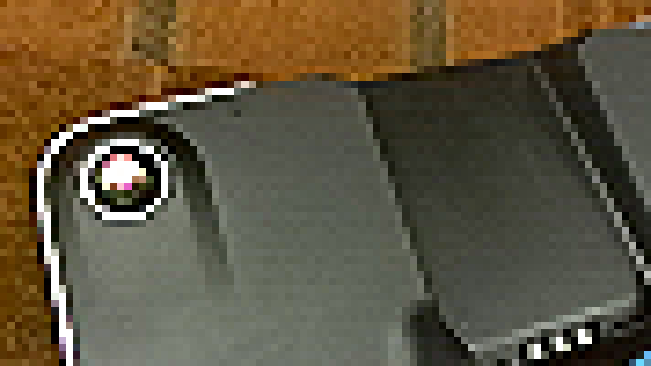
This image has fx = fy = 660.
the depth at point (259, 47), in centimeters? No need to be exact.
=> about 80 cm
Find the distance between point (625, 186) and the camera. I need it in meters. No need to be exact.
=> about 0.50 m
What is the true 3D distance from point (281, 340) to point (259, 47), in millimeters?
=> about 456 mm
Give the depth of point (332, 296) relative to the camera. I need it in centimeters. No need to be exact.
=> about 44 cm
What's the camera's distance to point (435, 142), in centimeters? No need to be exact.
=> about 53 cm
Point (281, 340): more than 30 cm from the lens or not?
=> yep
